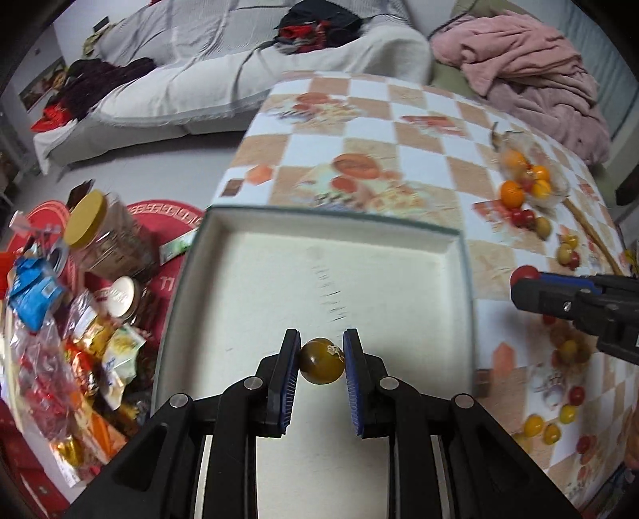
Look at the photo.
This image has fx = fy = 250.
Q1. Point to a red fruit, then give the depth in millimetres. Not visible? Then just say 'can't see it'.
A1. column 524, row 274, 111 mm

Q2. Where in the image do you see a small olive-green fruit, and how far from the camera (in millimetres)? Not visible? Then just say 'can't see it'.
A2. column 322, row 366, 106 mm

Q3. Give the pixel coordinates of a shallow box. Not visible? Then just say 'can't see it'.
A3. column 256, row 256

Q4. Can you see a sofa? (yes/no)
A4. yes

